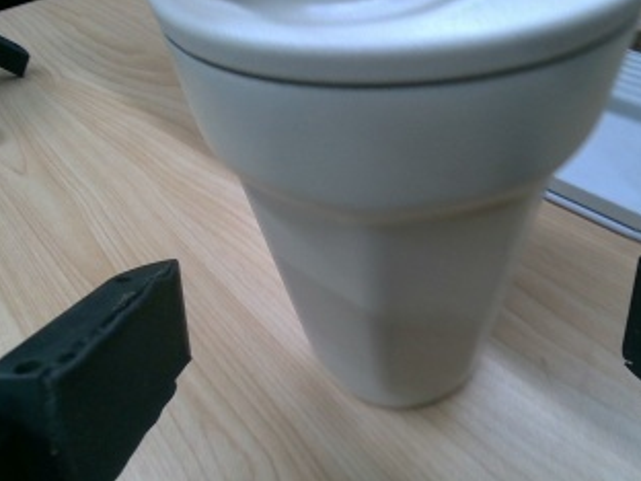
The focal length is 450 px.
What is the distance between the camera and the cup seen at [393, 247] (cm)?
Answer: 9.5cm
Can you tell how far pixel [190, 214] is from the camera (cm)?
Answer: 24.8cm
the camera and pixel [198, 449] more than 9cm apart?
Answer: Yep
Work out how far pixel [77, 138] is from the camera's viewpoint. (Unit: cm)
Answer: 31.7cm
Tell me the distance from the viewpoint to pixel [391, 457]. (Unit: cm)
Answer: 15.2cm
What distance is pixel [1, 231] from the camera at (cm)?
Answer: 26.2cm
